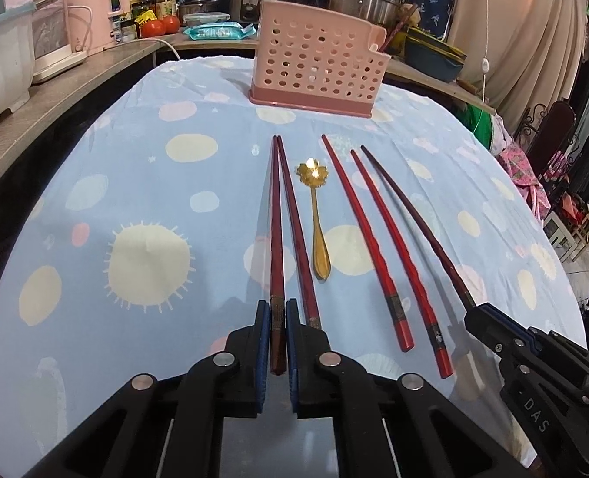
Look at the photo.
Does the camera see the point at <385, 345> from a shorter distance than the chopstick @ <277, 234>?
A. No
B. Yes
B
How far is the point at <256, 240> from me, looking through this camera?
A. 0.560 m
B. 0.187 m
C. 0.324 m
B
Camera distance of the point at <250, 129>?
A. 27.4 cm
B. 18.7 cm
A
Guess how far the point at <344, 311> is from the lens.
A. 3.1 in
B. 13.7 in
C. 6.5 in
C
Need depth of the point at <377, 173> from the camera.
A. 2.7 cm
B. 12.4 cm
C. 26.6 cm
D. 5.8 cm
C
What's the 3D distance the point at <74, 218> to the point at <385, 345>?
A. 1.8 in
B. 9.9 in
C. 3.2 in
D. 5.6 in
B
